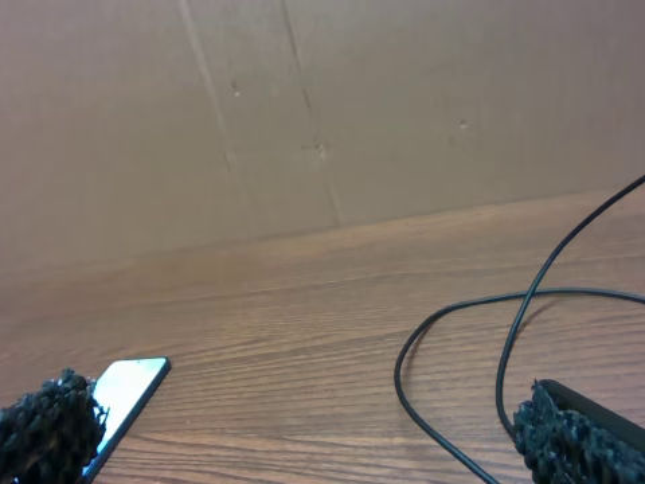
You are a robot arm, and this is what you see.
- Of the surface at x=186, y=402 and the surface at x=12, y=51, which one is farther from the camera? Reply in plain English.
- Comparing the surface at x=186, y=402 and the surface at x=12, y=51, the more distant object is the surface at x=12, y=51.
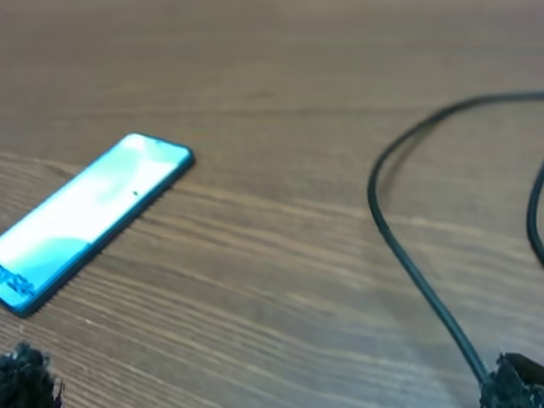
- Of the surface at x=470, y=361 and the surface at x=460, y=220, which one is farther from the camera? Reply in plain English.
- Comparing the surface at x=470, y=361 and the surface at x=460, y=220, the more distant object is the surface at x=460, y=220.
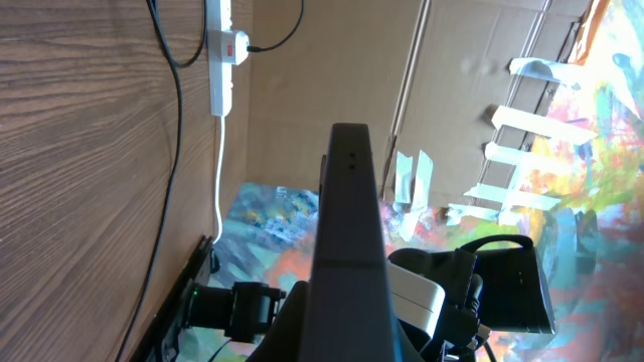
- Of the surface at x=461, y=179 and the surface at x=91, y=300, which one is farther from the camera? Reply in plain English.
- Comparing the surface at x=461, y=179 and the surface at x=91, y=300, the more distant object is the surface at x=461, y=179.
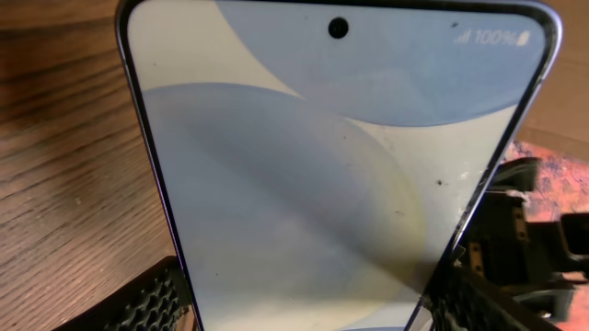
- Of the surface at x=74, y=120 and the surface at x=96, y=216, which one is farther from the camera? Reply in plain English.
- Comparing the surface at x=74, y=120 and the surface at x=96, y=216, the more distant object is the surface at x=96, y=216.
